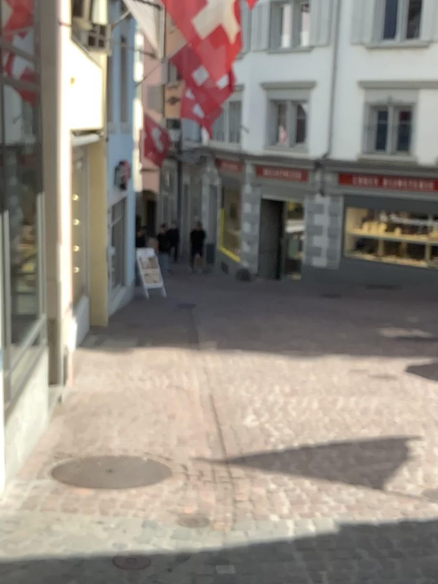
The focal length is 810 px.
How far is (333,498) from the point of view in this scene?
440cm

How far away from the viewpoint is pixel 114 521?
158 inches

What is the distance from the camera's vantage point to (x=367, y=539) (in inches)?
151

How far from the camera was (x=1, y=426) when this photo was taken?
431 centimetres

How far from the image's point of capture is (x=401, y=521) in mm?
4073

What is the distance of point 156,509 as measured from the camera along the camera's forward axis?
418cm

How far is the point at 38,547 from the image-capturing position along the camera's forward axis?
3.64 meters
